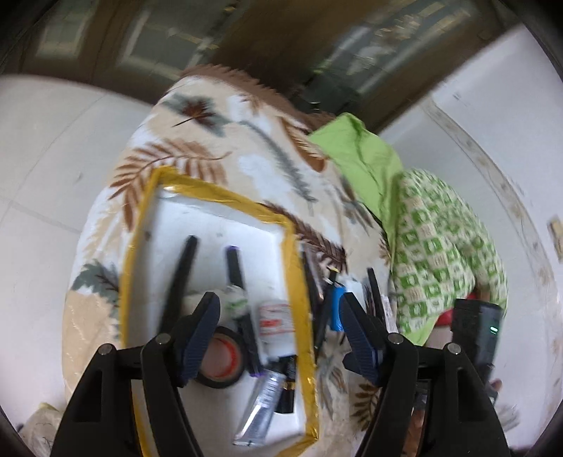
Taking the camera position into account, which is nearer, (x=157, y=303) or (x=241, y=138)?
(x=157, y=303)

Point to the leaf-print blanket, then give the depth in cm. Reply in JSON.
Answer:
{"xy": [225, 148], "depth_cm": 32.6}

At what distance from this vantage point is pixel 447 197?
52.9cm

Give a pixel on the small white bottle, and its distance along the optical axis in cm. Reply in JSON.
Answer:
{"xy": [236, 301], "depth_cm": 18.8}

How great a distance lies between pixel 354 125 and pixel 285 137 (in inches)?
12.35

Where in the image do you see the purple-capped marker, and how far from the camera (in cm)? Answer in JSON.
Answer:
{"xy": [236, 271], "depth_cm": 23.0}

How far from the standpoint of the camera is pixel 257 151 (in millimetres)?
378

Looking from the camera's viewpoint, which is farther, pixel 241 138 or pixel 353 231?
pixel 353 231

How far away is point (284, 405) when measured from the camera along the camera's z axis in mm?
181

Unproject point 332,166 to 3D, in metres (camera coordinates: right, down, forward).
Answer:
(0.132, -0.179, 0.515)

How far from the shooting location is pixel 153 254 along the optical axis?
0.181 metres

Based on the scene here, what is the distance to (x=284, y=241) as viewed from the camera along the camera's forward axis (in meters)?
0.290

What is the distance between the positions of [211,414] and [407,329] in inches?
17.04

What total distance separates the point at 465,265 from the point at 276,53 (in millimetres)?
1064

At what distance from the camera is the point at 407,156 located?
1.028 metres

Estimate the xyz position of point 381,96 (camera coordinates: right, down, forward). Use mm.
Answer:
(550, -763, 902)

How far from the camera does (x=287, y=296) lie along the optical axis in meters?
0.264

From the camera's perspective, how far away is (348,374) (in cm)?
27.7

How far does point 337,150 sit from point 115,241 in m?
0.565

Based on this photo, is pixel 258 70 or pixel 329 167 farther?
pixel 258 70
